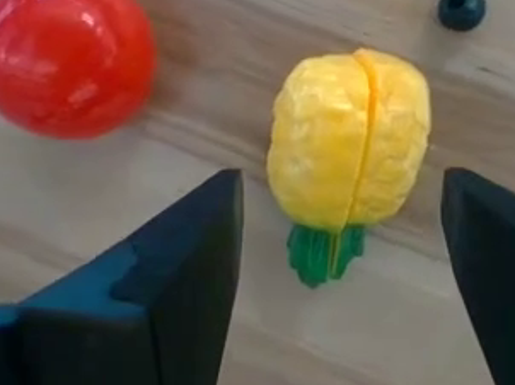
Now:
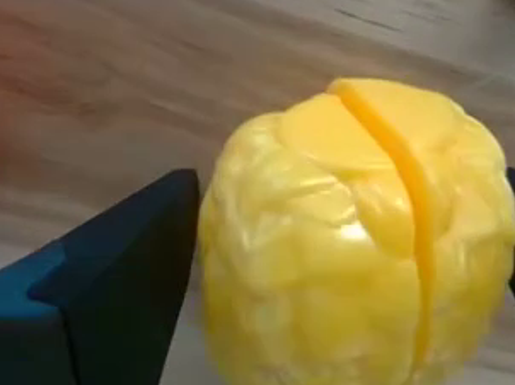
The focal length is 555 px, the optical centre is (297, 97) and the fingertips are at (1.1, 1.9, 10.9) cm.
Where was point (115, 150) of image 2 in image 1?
[219, 94]
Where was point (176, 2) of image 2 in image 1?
[256, 16]
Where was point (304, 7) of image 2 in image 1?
[323, 22]
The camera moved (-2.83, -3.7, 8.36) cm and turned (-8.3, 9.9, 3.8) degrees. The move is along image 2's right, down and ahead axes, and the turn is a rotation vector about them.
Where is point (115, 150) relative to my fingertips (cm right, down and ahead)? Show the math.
Match in image 1: (219, 94)
Lens distortion: small
With the camera's turn undone = (219, 94) rotated by (8.3, -9.9, -3.8) degrees = (113, 20)
Disparity in y = 20 - 150 = -130 px
Pixels from centre = 20 - 97 = -77 px
Depth = (focal length * move down - pixels from centre * move ahead) / disparity = (555 * (-3.7) - (-77) * 8.36) / (-130) = (-2053.5 - (-643.72)) / (-130) = -1409.78 / (-130) = 10.8 cm
Right of the camera = (x - centre x) * depth / focal length = (115 - 297) * 10.8 / 555 = -3.5 cm
Down from the camera = (y - centre y) * depth / focal length = (150 - 97) * 10.8 / 555 = 1.0 cm
Offset = (right, down, depth) - fingertips = (-3.5, 1.0, 10.8) - (1.1, 1.9, 10.9) = (-4.6, -0.9, -0.1) cm
Between the fingers? maybe
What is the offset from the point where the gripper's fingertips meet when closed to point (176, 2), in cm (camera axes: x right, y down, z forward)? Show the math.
Match in image 1: (256, 16)
Lens distortion: small
With the camera's turn undone = (256, 16) rotated by (8.3, -9.9, -3.8) degrees = (146, -66)
Disparity in y = -66 - 2 = -68 px
Pixels from centre = -66 - 97 = -163 px
Depth = (focal length * move down - pixels from centre * move ahead) / disparity = (555 * (-3.7) - (-163) * 8.36) / (-68) = (-2053.5 - (-1362.68)) / (-68) = -690.82 / (-68) = 10.2 cm
Right of the camera = (x - centre x) * depth / focal length = (176 - 297) * 10.2 / 555 = -2.2 cm
Down from the camera = (y - centre y) * depth / focal length = (2 - 97) * 10.2 / 555 = -1.7 cm
Offset = (right, down, depth) - fingertips = (-2.2, -1.7, 10.2) - (1.1, 1.9, 10.9) = (-3.3, -3.6, -0.7) cm
Between the fingers? no
